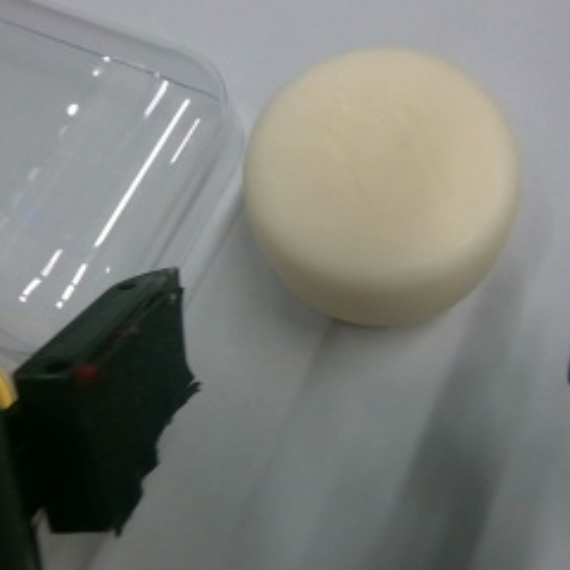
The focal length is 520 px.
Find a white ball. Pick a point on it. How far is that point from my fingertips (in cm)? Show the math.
Where the fingertips would meet: at (376, 319), depth ≈ 11.4 cm
White ball: at (383, 160), depth ≈ 11.2 cm
Ahead = object depth - fingertip depth = 11.2 - 11.4 = -0.2 cm
Right of the fingertips ≈ 0.1 cm
Down from the fingertips ≈ -3.5 cm
Total distance = √(ahead² + right² + down²) = √((-0.2)² + 0.1² + (-3.5)²) = 3.5 cm
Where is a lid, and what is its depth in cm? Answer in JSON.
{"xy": [36, 136], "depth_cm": 16.8}
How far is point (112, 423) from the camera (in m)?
0.068
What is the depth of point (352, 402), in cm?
13.4
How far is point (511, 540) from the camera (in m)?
0.122
